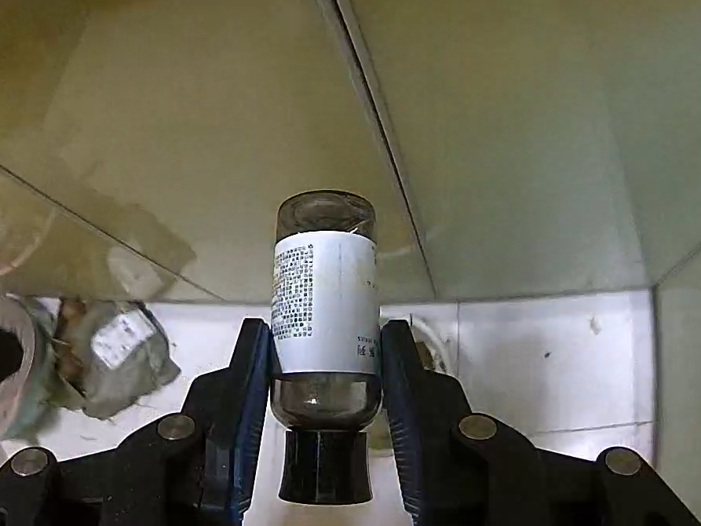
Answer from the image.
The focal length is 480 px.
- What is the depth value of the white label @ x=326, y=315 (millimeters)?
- 111 mm
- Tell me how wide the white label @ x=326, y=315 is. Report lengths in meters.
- 0.025 m
